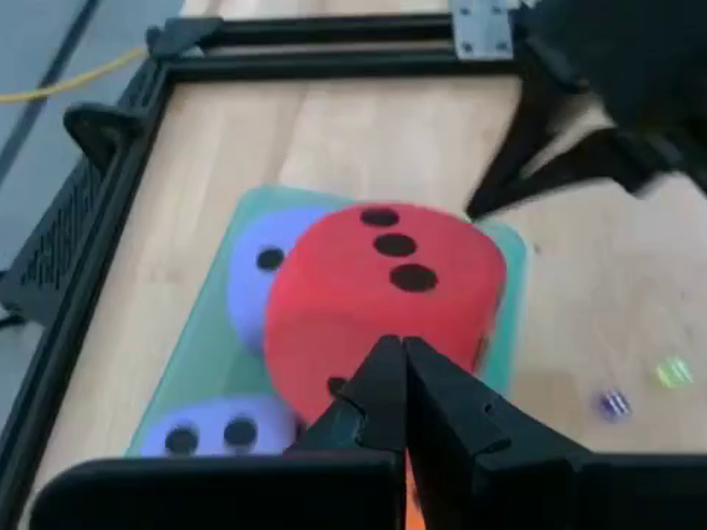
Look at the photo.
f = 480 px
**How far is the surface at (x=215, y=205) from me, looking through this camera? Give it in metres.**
0.394 m

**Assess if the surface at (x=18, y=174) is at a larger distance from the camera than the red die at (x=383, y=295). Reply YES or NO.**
YES

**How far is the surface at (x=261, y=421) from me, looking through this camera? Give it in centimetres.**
22.6 cm

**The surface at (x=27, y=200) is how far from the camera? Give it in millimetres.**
1504 mm

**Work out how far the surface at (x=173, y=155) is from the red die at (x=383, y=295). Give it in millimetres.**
328 mm

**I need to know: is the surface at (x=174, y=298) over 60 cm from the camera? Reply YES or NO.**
NO

